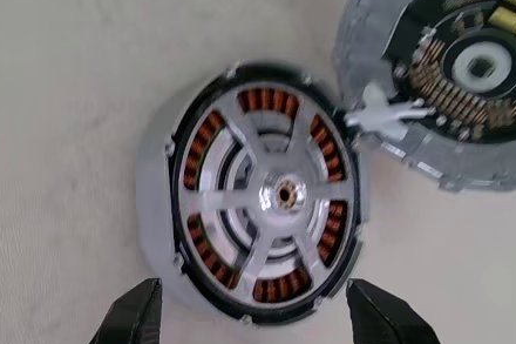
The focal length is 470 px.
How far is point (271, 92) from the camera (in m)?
0.158
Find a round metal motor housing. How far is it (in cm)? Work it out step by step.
Pixel: (251, 201)
Edge pixels: (250, 62), (250, 321)
Span in pixels = 321 - 62 = 259 px
Actual span ≈ 8.5 cm
Depth = focal length × actual span / span in pixels = 470 × 8.5 / 259 = 15.4 cm
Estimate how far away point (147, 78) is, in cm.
16.4
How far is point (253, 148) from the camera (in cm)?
15.2
